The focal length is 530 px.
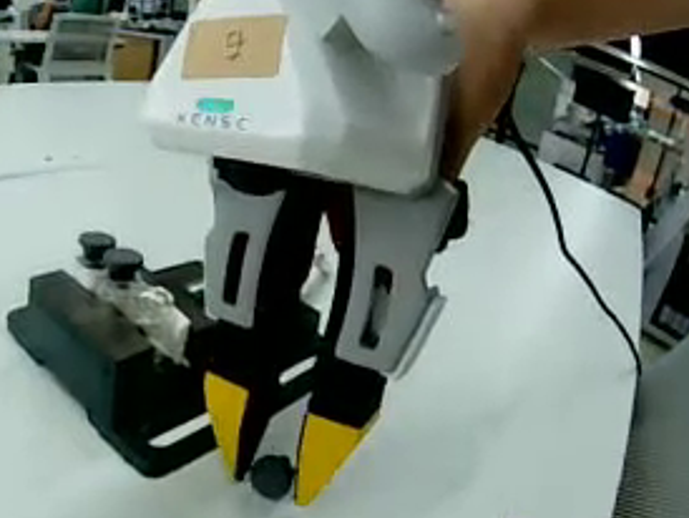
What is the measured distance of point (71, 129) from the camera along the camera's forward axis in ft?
2.163

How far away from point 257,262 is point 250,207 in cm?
1.9

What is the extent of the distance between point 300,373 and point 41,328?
5.51 inches

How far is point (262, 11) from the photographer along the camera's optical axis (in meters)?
0.109

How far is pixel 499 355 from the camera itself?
1.258 ft

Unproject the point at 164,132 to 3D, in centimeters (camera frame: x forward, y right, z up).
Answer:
(11.6, -4.0, 3.0)

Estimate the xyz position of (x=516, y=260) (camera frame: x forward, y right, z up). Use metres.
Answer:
(0.619, 0.209, 0.002)

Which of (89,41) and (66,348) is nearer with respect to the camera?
(66,348)

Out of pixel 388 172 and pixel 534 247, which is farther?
pixel 534 247

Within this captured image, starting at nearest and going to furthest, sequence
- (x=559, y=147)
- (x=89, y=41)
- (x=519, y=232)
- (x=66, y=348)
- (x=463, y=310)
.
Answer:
1. (x=66, y=348)
2. (x=463, y=310)
3. (x=519, y=232)
4. (x=89, y=41)
5. (x=559, y=147)

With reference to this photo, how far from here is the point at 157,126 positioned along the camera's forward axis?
4.55 inches

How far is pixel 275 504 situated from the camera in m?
0.201

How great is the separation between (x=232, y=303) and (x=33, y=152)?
0.488m

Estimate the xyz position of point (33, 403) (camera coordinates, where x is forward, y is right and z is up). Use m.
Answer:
(0.203, -0.138, -0.065)

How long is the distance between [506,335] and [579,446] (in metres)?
0.128

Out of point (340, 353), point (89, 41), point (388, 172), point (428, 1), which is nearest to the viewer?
point (428, 1)

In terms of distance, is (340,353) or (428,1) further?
(340,353)

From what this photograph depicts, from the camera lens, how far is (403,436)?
0.879 ft

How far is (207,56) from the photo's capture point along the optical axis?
0.367 ft

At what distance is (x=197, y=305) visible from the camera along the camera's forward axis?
0.799 feet

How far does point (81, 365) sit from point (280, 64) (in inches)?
6.36

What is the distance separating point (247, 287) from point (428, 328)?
6.5 cm

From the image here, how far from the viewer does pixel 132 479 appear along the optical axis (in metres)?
0.187
